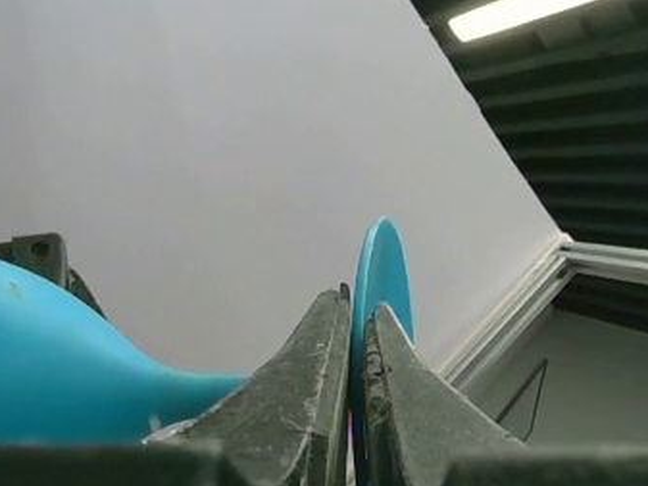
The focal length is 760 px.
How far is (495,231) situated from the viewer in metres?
0.975

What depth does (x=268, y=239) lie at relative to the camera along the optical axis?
872mm

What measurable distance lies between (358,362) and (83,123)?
0.735 meters

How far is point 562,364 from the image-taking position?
3489 millimetres

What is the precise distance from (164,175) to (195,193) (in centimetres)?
3.8

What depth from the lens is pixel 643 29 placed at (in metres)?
2.207

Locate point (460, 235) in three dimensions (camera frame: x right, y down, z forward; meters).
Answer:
(0.175, -0.010, 0.955)

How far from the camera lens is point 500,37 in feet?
9.281

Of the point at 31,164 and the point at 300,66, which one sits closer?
the point at 31,164

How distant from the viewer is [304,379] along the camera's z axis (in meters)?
0.100

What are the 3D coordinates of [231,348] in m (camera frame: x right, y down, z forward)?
(-0.104, 0.120, 0.871)

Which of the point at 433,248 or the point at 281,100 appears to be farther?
the point at 433,248

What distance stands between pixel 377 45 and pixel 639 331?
2.977 m

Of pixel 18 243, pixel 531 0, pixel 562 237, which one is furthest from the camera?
pixel 531 0

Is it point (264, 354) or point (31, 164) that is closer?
point (31, 164)

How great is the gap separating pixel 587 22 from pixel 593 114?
428 millimetres

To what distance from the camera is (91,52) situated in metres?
0.802

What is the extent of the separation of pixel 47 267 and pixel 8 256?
20 millimetres

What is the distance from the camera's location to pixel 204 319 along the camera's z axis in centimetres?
86.0

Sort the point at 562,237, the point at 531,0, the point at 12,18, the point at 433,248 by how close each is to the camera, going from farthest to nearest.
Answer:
the point at 531,0, the point at 562,237, the point at 433,248, the point at 12,18

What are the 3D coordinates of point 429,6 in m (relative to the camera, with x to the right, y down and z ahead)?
(0.436, -0.974, 3.054)

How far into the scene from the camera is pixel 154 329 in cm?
84.5

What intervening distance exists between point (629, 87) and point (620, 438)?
1370 millimetres
